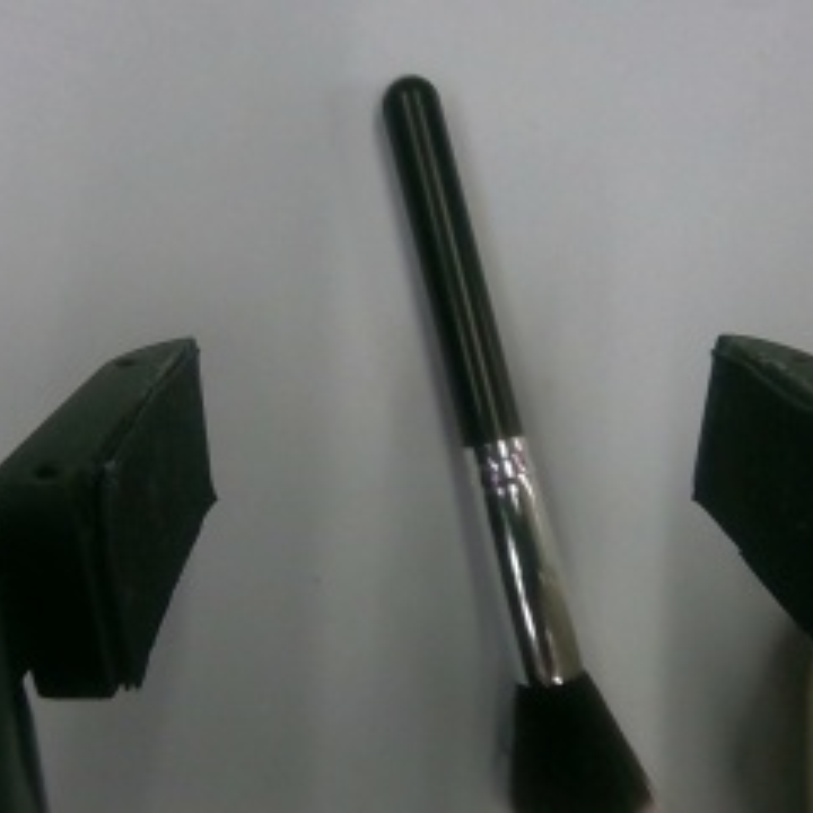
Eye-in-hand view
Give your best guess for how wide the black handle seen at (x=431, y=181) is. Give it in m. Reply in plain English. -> Just about 0.011 m.
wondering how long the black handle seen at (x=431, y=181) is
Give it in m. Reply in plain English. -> Probably 0.073 m.
